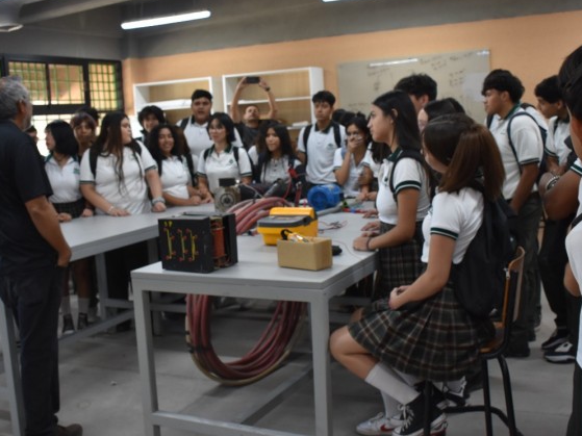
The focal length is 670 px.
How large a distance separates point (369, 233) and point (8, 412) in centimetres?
205

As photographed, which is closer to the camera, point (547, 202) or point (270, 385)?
point (547, 202)

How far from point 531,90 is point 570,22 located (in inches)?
34.5

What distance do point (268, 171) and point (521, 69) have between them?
178 inches

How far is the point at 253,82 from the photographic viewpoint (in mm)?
9636

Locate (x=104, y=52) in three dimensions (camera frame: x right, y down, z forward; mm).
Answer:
(-2999, -2664, 10646)

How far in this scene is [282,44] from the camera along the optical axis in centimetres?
983

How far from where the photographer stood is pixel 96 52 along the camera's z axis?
10463 millimetres

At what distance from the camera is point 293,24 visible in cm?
974

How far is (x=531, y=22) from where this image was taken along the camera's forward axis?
26.9 feet

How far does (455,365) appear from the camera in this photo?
2.33 metres

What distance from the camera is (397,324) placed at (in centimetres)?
239

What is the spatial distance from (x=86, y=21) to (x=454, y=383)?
29.7 ft

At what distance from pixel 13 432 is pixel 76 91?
791 cm

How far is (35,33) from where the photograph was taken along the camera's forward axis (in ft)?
30.6

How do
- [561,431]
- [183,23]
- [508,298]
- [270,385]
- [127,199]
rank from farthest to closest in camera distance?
1. [183,23]
2. [127,199]
3. [270,385]
4. [561,431]
5. [508,298]

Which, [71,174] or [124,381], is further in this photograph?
[71,174]

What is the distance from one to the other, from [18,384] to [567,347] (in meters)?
2.87

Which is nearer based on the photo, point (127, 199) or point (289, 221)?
point (289, 221)

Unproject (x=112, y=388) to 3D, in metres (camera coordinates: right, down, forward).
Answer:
(-0.98, 0.94, 3.68)

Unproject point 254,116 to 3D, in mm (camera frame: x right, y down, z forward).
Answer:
(-399, -1116, 7327)

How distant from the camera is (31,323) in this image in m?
2.78

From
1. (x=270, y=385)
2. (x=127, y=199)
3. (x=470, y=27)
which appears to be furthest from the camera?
(x=470, y=27)
